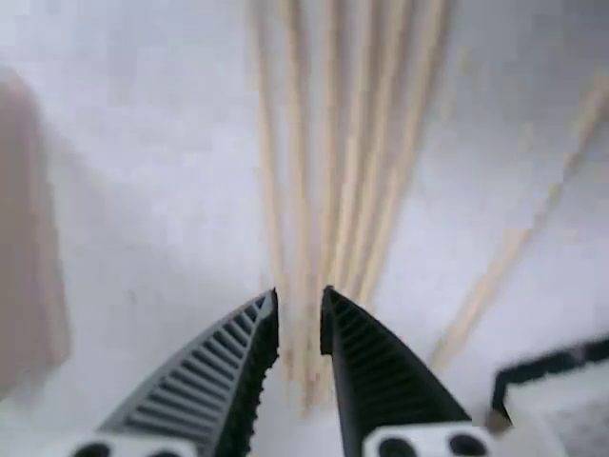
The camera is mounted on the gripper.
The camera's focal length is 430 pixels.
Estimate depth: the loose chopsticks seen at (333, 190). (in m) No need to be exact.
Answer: It's about 0.17 meters away.
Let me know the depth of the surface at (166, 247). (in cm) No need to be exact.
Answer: Roughly 19 centimeters.
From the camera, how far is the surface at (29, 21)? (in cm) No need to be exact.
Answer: Its depth is about 17 centimeters.
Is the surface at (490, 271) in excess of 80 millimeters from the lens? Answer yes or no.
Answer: Yes
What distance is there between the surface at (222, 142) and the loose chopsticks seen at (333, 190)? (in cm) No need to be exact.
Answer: Close to 5 centimeters.
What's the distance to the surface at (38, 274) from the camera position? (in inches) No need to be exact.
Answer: Looks like 8 inches.
